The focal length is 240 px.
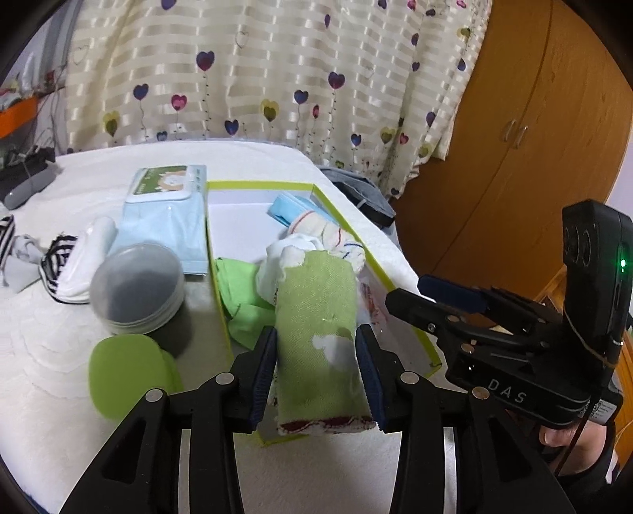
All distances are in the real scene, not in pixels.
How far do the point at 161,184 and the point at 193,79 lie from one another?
1.843 feet

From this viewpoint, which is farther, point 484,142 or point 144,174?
point 484,142

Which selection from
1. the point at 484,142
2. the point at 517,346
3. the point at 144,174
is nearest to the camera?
the point at 517,346

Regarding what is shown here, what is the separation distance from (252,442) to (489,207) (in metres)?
0.956

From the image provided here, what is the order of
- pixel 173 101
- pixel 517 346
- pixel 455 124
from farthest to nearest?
pixel 455 124
pixel 173 101
pixel 517 346

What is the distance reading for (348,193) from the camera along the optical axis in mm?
682

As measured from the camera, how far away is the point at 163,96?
0.427m

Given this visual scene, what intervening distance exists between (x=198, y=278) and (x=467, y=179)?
37.73 inches

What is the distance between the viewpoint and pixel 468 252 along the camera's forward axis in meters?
0.817

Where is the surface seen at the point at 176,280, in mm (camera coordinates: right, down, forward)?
(-86, 7, 133)

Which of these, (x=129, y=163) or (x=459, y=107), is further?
(x=459, y=107)

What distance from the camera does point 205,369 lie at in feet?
0.499

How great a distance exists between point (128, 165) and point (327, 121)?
0.671m

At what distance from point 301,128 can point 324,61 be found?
0.820 feet

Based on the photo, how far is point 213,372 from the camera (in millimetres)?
153

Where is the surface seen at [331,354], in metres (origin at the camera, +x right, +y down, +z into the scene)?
(0.007, 0.042, 0.113)

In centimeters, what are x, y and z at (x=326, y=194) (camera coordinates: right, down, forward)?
(1.9, -12.5, 39.8)

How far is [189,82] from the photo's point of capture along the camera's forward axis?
1.488 ft

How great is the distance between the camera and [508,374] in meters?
0.070

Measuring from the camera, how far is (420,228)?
3.284 ft

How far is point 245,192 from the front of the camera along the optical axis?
29.4 cm

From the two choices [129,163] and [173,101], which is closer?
[129,163]

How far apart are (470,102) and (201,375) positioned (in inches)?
43.73
